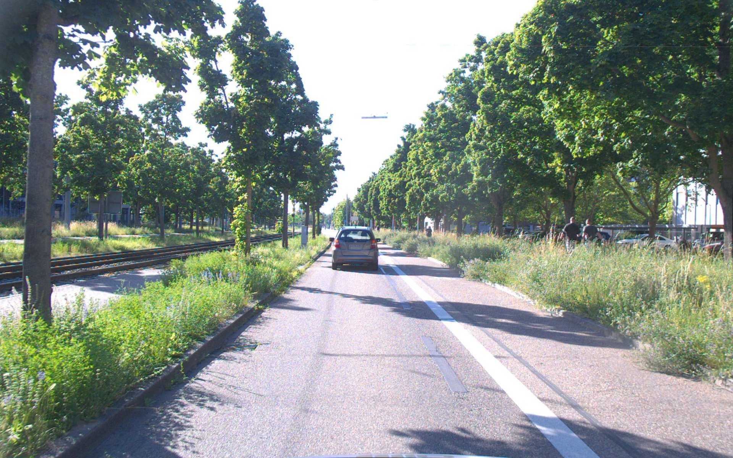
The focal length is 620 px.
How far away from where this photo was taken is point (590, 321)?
9.90 metres

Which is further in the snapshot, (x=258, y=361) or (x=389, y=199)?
(x=389, y=199)

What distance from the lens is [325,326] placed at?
32.0 ft

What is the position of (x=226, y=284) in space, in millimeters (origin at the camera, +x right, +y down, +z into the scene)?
(-2639, 1016, 11187)

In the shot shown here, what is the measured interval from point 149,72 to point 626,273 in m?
8.48

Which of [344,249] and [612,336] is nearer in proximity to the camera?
[612,336]

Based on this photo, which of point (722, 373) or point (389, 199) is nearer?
point (722, 373)

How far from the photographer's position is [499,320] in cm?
1049

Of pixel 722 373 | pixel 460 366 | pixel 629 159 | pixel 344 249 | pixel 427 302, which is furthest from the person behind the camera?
pixel 629 159

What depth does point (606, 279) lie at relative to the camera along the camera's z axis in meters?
11.1

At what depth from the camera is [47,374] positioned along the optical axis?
4.64m

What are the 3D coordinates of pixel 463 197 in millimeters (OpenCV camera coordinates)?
(7661, -2257, 51960)

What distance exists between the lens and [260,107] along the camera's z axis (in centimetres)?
1634

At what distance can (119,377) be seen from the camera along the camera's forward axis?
5087mm

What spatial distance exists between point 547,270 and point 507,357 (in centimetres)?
550

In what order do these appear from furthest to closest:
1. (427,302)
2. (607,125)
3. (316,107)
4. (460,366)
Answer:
(316,107)
(607,125)
(427,302)
(460,366)

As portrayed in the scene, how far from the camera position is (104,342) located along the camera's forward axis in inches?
202

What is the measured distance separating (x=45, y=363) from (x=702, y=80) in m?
19.7

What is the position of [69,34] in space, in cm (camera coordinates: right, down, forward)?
(-302, -182, 614)

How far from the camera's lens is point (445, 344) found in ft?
27.0

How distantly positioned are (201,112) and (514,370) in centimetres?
1235

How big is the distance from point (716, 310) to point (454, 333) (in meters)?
3.45

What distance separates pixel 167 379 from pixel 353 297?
7582 millimetres
